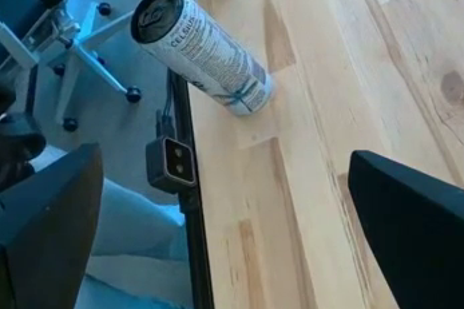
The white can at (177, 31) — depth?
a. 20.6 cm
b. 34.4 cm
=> b.
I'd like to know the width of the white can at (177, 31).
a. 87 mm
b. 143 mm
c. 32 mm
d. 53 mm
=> d.
